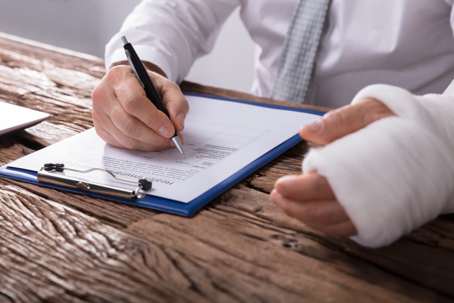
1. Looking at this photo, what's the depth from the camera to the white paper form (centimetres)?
approximately 73.3 centimeters
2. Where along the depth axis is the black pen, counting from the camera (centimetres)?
approximately 75.1 centimeters
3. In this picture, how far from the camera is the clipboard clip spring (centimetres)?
approximately 65.2 centimeters
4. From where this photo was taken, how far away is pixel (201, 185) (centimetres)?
approximately 65.2 centimeters
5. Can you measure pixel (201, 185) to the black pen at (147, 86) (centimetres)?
approximately 15.4 centimeters
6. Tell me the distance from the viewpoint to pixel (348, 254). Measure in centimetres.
approximately 56.7 centimeters
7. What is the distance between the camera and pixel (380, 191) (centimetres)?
approximately 53.9 centimeters
